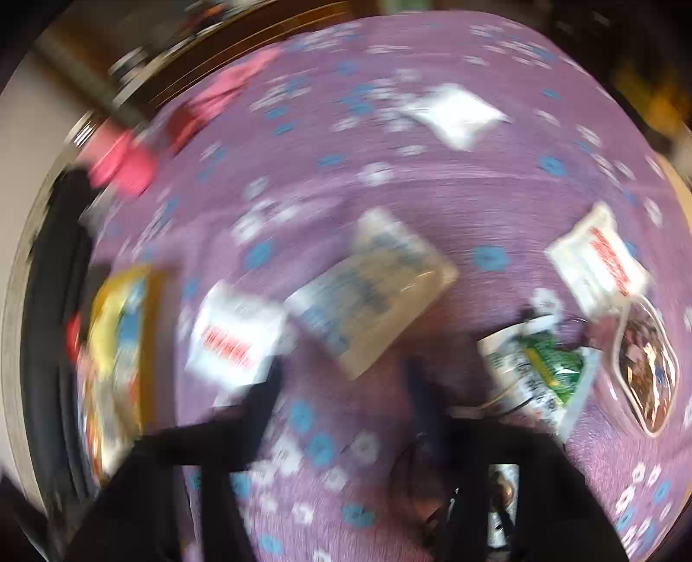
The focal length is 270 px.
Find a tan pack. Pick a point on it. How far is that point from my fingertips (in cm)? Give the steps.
Where the fingertips would meet: pixel (347, 364), depth: about 12.9 cm
Tan pack: pixel (368, 294), depth: about 17.6 cm
Forward = object depth - fingertip depth = 17.6 - 12.9 = 4.7 cm
Right of the fingertips: about 1.4 cm
Down from the fingertips: about -3.4 cm
Straight-line distance = sqrt(forward^2 + right^2 + down^2) = sqrt(4.7^2 + 1.4^2 + (-3.4)^2) = 6.0 cm
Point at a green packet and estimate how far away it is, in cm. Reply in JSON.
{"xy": [541, 368], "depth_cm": 11.5}
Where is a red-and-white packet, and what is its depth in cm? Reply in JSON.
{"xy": [236, 337], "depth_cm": 18.9}
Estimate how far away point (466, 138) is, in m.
0.19
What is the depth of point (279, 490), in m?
0.15
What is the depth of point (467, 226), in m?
0.17
